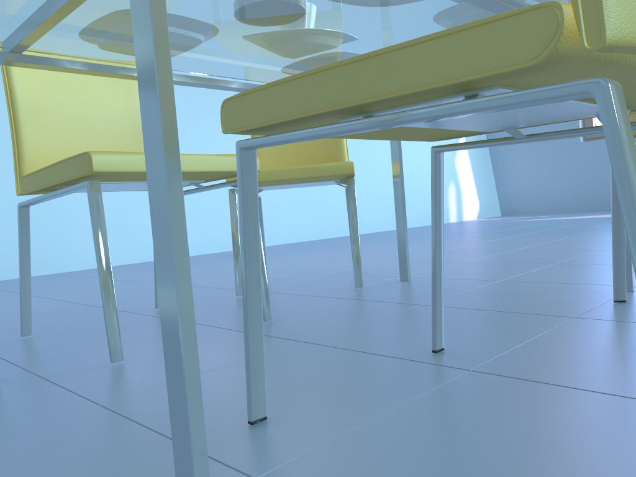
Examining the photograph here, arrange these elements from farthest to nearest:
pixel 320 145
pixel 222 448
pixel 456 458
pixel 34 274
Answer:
pixel 34 274 → pixel 320 145 → pixel 222 448 → pixel 456 458

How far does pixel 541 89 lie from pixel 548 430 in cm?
37

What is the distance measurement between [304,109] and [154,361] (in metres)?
0.63

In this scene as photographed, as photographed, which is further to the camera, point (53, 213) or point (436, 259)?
point (53, 213)

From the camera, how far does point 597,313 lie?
1.07 m

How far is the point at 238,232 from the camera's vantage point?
1663 millimetres

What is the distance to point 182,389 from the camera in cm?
45

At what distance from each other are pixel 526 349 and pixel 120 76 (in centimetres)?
90

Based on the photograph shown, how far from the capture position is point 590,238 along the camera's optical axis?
2649mm

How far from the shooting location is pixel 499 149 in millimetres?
6254

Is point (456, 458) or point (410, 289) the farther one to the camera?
point (410, 289)

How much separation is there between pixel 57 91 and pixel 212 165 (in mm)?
488

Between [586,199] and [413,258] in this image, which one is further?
[586,199]

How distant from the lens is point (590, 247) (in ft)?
7.43

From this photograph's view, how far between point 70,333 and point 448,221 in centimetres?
475

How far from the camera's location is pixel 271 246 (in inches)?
161

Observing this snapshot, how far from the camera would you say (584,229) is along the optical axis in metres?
3.28

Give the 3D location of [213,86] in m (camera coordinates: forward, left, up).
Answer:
(1.23, 0.23, 0.34)

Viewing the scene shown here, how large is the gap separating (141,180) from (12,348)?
46 cm

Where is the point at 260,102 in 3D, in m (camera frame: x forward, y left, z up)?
(0.57, 0.06, 0.14)

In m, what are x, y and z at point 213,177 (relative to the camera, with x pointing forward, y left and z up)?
(1.26, 0.24, 0.14)

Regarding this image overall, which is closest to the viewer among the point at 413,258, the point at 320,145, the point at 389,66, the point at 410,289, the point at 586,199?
the point at 389,66

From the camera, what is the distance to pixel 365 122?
474 millimetres
